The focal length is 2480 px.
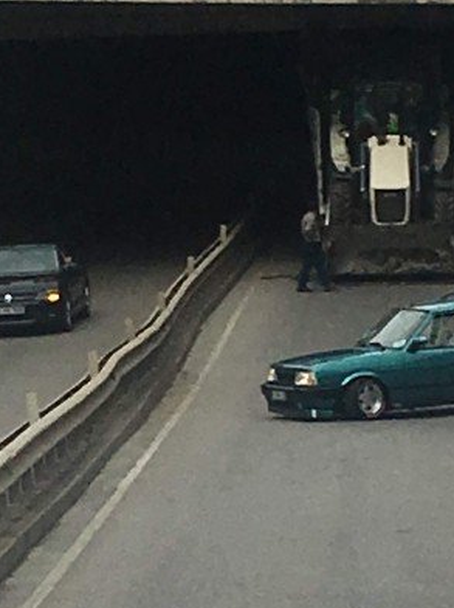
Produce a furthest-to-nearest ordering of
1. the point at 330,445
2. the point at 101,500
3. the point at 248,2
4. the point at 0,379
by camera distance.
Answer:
the point at 248,2 > the point at 0,379 > the point at 330,445 > the point at 101,500

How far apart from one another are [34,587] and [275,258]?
33648 millimetres

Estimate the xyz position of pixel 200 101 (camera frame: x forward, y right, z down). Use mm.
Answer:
(68564, -727, -5584)

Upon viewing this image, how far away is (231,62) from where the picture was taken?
6613 cm

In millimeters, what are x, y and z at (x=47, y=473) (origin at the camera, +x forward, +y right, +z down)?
(20871, -1513, 1428)

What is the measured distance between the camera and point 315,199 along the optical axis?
175 ft

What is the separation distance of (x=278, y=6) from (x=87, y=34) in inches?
148

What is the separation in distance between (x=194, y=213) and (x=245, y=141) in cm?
969

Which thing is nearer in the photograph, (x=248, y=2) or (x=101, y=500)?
(x=101, y=500)

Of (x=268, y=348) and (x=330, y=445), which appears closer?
(x=330, y=445)

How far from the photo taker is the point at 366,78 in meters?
47.2

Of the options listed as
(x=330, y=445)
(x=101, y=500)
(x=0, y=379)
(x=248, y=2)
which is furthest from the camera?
(x=248, y=2)

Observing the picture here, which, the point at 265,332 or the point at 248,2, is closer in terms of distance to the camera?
the point at 265,332

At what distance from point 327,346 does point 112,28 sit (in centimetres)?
1283

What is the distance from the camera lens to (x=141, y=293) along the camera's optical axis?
45.4 meters

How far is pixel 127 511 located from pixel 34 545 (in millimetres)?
2492

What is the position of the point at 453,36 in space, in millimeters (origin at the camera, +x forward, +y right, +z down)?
(49031, 4469, -5280)

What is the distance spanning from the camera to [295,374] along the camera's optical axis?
28583 millimetres

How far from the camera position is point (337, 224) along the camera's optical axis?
4604 centimetres

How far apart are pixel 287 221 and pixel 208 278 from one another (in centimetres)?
1455

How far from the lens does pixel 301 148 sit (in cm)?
6697

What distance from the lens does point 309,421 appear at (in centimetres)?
2884

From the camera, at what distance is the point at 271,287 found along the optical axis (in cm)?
4513
